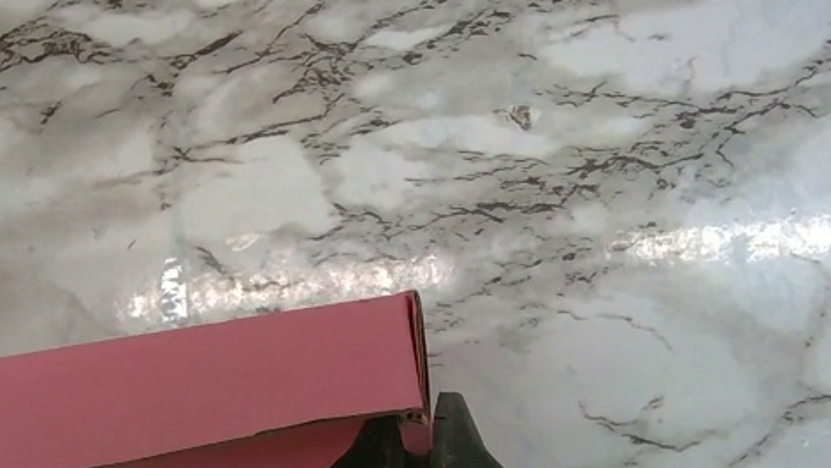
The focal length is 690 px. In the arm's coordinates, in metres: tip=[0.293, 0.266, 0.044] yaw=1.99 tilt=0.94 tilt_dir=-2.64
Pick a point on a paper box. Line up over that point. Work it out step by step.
Paper box: at (202, 423)
Where the gripper would land: (445, 403)
Error right in the picture ≈ -0.024 m
Error up in the picture ≈ 0.002 m
Picture right, in the arm's axes = (cos(yaw), sin(yaw)) = (cos(1.99), sin(1.99)) = (-0.407, 0.913)
Picture up, in the arm's axes = (-sin(yaw), cos(yaw)) = (-0.913, -0.407)
Move = error right × picture right + error up × picture up = -0.024 × (-0.407, 0.913) + 0.002 × (-0.913, -0.407) = (0.008, -0.023) m
Target = tip + move = (0.293, 0.266) + (0.008, -0.023) = (0.301, 0.243) m
Distance to move = √(0.008² + (-0.023)²) = 0.024 m
Lined up to begin with (within 0.02 m)? 0.024 ≥ 0.02, so no
